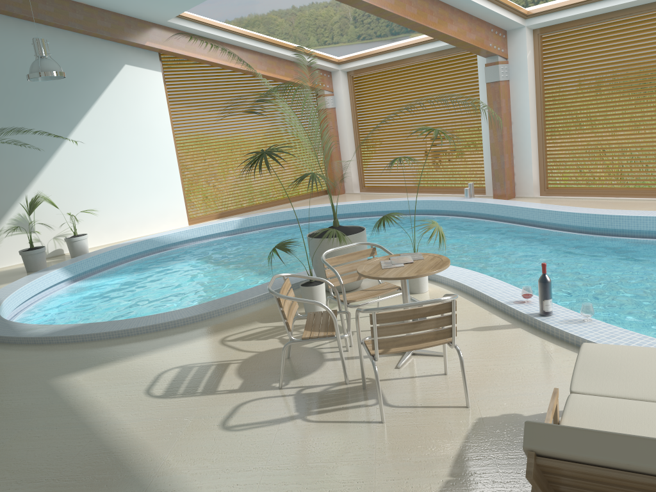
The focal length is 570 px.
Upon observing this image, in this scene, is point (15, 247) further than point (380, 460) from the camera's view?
Yes

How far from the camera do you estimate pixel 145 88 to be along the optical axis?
1154 cm

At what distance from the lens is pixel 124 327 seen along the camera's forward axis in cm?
572

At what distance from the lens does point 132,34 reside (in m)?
11.0

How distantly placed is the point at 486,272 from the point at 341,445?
14.6 ft

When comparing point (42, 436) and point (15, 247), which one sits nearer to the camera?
point (42, 436)

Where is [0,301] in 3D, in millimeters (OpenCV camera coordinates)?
(-4284, 726, 7441)

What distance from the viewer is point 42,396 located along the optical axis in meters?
4.49

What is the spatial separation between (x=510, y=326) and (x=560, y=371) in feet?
2.92

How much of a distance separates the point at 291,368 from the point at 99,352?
6.72 ft

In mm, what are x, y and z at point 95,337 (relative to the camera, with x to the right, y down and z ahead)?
(-2318, 915, 5655)

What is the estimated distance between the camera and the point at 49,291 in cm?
901

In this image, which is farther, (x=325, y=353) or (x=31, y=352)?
(x=31, y=352)

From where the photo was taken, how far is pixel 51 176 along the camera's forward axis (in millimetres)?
10572

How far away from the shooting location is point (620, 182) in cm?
1653

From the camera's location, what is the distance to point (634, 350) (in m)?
3.05

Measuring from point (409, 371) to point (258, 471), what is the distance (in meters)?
1.42

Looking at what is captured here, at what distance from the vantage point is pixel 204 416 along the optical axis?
383cm

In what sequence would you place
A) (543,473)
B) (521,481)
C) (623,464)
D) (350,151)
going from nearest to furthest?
(623,464) → (543,473) → (521,481) → (350,151)

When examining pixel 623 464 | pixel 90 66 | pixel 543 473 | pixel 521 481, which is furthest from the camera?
pixel 90 66

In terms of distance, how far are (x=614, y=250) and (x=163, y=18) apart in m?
8.89

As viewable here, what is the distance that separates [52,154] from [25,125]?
0.64 metres

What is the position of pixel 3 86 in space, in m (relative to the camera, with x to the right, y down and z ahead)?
(-5.69, -2.79, 9.96)
